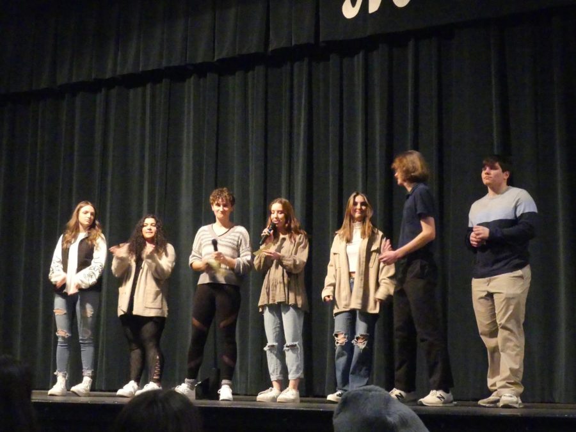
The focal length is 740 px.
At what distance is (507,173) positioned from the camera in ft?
13.8

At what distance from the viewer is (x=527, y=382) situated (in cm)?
501

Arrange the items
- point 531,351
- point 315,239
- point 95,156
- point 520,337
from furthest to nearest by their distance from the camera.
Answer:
point 95,156 → point 315,239 → point 531,351 → point 520,337

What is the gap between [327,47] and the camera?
6.07 m

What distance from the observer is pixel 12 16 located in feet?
24.1

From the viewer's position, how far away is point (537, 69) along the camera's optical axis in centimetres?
534

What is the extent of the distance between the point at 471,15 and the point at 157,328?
313 centimetres

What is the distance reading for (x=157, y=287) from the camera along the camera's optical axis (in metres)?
5.08

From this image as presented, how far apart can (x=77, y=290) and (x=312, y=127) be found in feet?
7.68

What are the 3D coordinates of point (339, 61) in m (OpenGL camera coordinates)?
(0.42, 1.27, -6.07)

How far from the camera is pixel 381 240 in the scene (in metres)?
4.66

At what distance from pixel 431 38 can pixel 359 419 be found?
4.54 meters

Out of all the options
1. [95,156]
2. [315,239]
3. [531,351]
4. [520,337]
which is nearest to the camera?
[520,337]

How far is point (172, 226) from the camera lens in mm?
6648

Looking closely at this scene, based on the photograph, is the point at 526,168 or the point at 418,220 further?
the point at 526,168

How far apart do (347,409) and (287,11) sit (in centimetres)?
482

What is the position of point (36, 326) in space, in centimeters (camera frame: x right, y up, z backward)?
(-241, -105, -705)

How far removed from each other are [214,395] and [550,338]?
2290 mm

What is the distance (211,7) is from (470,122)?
8.19 ft

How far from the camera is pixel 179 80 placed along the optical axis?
22.6ft

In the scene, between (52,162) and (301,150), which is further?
(52,162)

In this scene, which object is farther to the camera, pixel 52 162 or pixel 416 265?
pixel 52 162

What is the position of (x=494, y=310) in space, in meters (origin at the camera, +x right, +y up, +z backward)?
(1.15, -0.53, -4.11)
